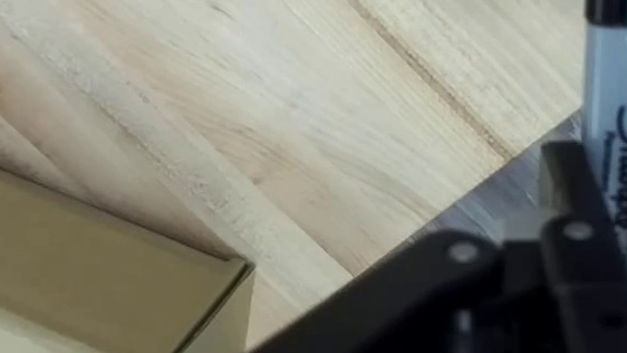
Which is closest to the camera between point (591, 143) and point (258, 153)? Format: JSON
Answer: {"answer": "point (591, 143)"}
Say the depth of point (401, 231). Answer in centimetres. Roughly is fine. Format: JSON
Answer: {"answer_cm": 38}
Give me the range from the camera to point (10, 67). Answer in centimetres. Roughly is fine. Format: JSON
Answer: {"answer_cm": 43}
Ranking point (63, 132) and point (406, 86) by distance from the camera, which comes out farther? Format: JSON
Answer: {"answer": "point (63, 132)"}
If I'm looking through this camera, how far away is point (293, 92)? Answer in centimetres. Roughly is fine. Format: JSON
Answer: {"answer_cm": 36}
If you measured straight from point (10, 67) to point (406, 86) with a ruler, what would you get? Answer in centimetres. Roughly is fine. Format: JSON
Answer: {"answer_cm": 20}
